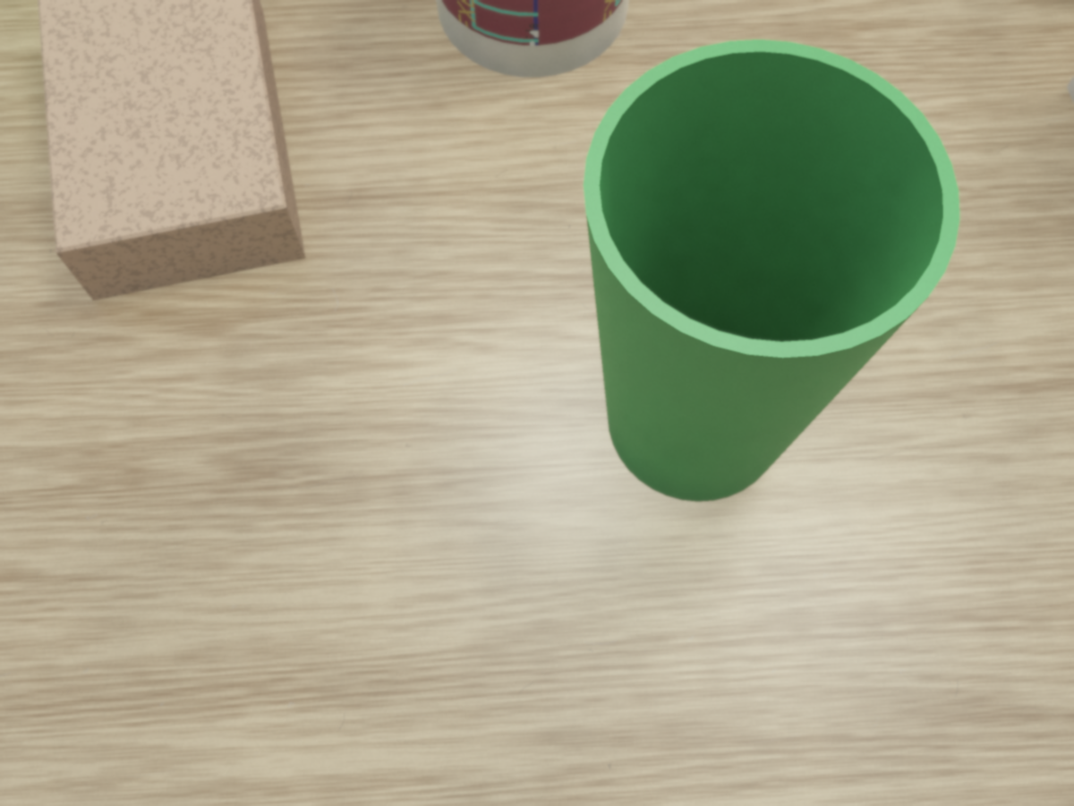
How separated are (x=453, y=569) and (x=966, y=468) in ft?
0.466

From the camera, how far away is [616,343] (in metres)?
0.231

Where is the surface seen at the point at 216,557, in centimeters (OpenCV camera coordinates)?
(-8.5, 4.1, 29.7)

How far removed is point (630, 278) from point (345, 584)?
135 millimetres

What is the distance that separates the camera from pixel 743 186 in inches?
10.07

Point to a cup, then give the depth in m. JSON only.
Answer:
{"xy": [754, 248], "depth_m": 0.274}

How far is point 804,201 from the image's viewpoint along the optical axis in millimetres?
252

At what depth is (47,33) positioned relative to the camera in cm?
33.0

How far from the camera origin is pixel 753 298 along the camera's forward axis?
291mm

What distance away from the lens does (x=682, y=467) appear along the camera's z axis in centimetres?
27.3

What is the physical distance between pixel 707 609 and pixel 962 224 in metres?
0.143

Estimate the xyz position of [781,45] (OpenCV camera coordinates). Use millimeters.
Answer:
(48, -70, 221)

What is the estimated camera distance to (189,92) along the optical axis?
0.321m

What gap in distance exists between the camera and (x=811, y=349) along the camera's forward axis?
0.639 feet

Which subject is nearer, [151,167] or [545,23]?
[151,167]

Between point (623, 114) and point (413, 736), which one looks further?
point (413, 736)

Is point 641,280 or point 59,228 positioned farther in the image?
point 59,228

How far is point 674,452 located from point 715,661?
60mm
